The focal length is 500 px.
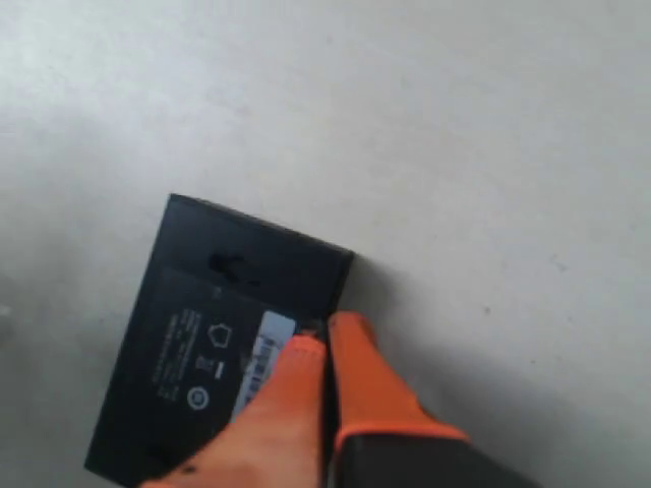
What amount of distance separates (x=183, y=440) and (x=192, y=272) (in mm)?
44

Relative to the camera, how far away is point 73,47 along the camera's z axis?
0.589ft

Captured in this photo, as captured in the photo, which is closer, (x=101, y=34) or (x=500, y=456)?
(x=500, y=456)

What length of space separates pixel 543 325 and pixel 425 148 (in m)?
0.062

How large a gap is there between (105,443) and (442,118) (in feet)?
0.444

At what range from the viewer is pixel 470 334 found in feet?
0.491

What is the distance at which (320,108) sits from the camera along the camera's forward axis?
0.162 metres

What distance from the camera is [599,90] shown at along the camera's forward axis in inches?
5.78

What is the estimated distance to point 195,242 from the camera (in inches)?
5.46

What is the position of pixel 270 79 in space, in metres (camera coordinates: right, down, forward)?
(-0.018, -0.047, 0.166)

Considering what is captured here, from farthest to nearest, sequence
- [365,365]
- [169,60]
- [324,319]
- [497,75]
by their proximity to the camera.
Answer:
[169,60], [497,75], [324,319], [365,365]

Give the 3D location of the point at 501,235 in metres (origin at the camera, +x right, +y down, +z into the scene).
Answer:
(0.053, 0.004, 0.150)

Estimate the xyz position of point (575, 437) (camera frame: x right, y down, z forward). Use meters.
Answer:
(0.071, 0.061, 0.143)

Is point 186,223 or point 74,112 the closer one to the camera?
point 186,223

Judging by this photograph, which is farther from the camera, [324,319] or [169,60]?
[169,60]

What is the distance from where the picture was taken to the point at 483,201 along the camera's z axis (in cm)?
15.1

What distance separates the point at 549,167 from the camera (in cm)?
14.8

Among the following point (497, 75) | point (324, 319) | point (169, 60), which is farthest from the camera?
point (169, 60)

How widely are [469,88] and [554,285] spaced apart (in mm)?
64

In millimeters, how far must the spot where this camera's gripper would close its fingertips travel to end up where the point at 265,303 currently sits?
25

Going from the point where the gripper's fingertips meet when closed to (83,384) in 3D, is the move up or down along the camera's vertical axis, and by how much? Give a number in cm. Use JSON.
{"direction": "down", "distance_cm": 2.1}

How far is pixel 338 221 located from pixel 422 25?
6.6 centimetres

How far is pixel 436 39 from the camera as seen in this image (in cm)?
15.7

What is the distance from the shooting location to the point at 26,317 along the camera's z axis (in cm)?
17.6

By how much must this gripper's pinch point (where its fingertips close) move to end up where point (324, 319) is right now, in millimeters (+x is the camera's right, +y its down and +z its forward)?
(-1, -9, 10)

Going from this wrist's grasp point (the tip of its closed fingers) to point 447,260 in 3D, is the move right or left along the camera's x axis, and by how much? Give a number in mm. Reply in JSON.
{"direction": "right", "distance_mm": 36}

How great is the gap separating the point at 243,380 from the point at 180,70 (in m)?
0.105
